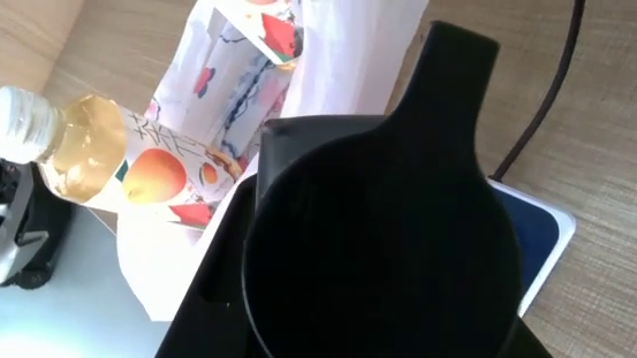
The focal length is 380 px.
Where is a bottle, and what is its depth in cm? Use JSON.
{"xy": [119, 162], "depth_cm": 22.7}
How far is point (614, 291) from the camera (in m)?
0.196
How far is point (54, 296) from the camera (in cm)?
158.8
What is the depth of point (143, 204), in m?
0.256
